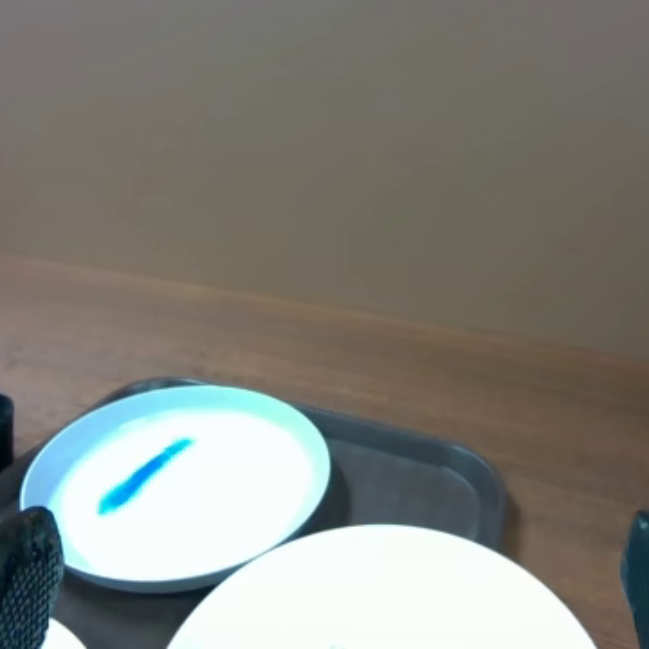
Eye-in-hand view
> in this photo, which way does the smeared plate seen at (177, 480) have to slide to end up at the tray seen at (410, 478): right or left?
right
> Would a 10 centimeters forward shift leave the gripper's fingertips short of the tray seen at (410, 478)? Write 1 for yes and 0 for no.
1
